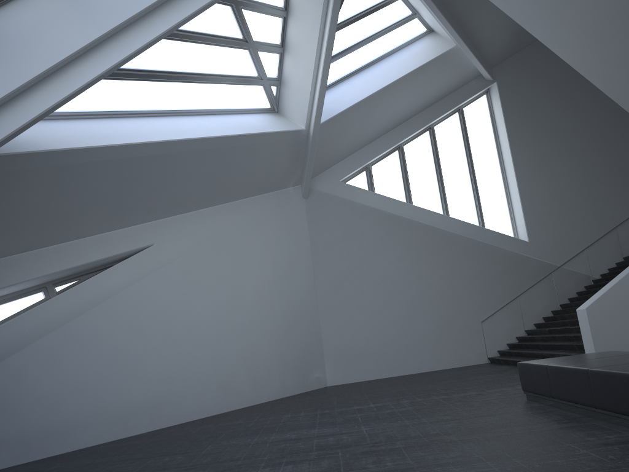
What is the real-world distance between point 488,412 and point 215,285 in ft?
22.7

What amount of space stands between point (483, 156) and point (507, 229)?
8.95 feet

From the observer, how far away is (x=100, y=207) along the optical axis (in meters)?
10.1

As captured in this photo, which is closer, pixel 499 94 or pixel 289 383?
pixel 289 383

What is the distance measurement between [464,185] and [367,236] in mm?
4456

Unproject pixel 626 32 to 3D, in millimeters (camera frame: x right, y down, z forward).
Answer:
(5745, -3745, 10019)

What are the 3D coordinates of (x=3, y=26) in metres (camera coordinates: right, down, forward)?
(-4.20, -2.82, 7.36)

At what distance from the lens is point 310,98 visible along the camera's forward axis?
14185 millimetres

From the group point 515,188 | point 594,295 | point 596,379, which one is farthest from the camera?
point 515,188

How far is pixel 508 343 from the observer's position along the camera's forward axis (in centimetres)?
1731

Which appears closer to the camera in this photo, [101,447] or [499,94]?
[101,447]

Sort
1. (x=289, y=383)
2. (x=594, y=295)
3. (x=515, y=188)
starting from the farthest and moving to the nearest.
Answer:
1. (x=515, y=188)
2. (x=289, y=383)
3. (x=594, y=295)

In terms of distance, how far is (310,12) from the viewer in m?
12.7

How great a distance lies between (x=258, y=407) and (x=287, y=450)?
18.4ft

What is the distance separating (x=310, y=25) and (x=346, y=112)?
328 cm

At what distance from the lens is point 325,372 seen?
15607 mm

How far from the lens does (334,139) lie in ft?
53.1

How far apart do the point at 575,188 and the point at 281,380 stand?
1267 centimetres

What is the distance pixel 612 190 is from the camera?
64.7 feet

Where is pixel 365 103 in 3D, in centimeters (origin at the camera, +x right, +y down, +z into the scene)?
(151, -389, 1603)

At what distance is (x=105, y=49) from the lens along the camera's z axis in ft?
26.6

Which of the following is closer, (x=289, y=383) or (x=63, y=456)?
(x=63, y=456)

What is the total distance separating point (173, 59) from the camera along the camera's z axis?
1106 cm
